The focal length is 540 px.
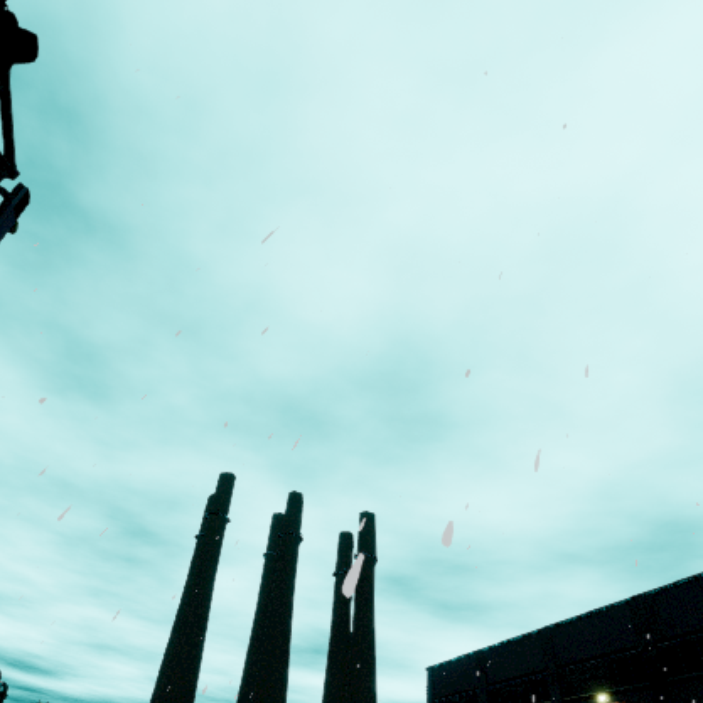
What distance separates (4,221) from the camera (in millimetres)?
5938

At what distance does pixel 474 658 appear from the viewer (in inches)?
1841

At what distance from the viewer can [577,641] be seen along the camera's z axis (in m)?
37.9

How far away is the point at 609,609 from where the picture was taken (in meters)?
36.3

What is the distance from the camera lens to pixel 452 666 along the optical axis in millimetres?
49126

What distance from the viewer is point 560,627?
3944cm

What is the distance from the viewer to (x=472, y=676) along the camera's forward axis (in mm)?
46327
